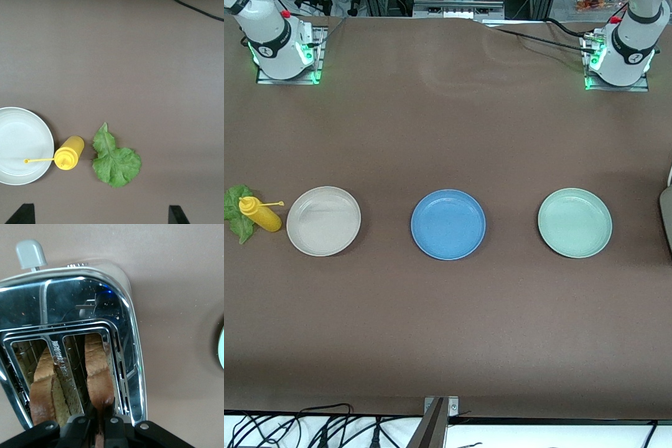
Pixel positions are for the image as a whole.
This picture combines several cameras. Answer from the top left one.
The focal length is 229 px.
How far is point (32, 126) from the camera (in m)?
0.577
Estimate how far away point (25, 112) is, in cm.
55.8
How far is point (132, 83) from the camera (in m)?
0.578
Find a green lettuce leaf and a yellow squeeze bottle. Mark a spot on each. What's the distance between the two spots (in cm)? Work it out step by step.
Green lettuce leaf: pixel (116, 161), depth ≈ 58.8 cm
Yellow squeeze bottle: pixel (69, 152), depth ≈ 44.7 cm
Difference across the image ≈ 9.9 cm
Depth difference = 58.8 − 44.7 = 14.1 cm
Total distance = √(difference across the image² + depth difference²) = √(9.9² + 14.1²) = 17.2 cm
